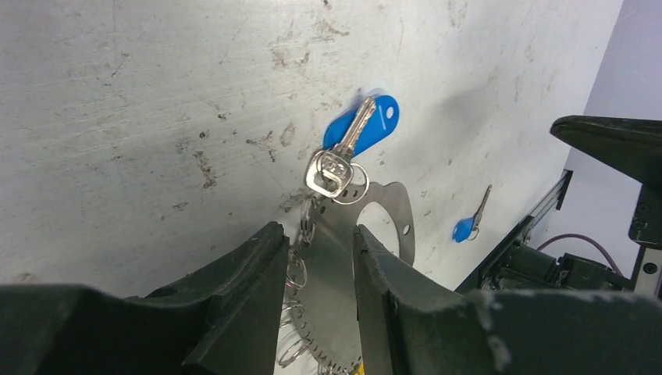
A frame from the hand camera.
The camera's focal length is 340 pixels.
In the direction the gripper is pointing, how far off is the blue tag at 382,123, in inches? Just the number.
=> 2.4
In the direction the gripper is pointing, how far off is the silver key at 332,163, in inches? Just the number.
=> 1.4
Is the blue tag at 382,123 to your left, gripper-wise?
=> no
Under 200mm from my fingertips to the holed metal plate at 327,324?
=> yes
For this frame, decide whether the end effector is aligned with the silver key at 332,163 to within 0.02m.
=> yes
